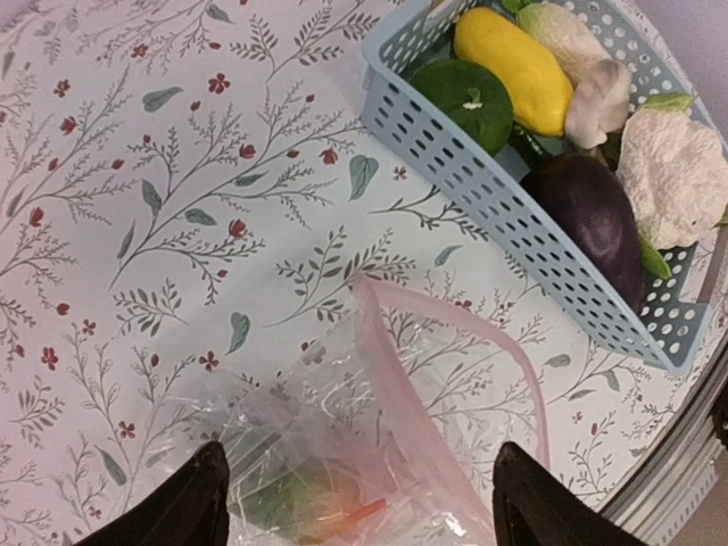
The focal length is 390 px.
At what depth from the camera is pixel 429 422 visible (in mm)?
250

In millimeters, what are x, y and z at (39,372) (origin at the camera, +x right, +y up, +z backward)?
(-237, -78, -211)

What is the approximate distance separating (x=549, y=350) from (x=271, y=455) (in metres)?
0.21

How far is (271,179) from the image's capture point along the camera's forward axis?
0.25 metres

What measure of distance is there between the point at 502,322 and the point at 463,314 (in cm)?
3.1

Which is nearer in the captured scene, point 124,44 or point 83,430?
point 83,430

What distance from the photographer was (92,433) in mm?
215

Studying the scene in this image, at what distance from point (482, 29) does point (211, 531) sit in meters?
0.31

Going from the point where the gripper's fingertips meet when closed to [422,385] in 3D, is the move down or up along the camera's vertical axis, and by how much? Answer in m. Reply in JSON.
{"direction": "down", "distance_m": 0.027}

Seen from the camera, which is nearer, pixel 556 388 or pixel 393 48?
pixel 393 48

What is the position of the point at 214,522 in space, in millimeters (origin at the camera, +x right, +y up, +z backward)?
(-37, -65, -80)

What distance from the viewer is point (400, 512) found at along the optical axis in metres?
0.23

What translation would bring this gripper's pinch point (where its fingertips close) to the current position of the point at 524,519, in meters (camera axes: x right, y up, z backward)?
(0.038, -0.007, 0.020)

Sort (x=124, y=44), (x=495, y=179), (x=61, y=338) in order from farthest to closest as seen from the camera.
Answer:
(x=124, y=44) > (x=61, y=338) > (x=495, y=179)

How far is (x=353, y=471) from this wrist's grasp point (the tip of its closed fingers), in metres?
0.17

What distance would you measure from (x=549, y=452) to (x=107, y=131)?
1.379 feet

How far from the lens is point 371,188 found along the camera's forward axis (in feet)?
0.84

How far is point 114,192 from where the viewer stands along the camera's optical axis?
0.757 feet

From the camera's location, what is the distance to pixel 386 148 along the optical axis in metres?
0.26

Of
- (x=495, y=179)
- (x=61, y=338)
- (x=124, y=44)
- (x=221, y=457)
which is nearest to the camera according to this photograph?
(x=221, y=457)

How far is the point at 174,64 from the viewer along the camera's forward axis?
0.797ft

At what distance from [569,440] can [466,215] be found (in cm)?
20.3

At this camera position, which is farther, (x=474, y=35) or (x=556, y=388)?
(x=556, y=388)

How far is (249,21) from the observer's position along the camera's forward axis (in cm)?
25.4

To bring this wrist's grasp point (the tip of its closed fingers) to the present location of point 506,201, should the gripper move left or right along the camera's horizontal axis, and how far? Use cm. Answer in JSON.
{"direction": "right", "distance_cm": 8.1}

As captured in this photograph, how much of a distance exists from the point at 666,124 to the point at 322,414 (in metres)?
0.30

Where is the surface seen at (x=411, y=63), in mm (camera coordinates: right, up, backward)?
(35, 143, -246)
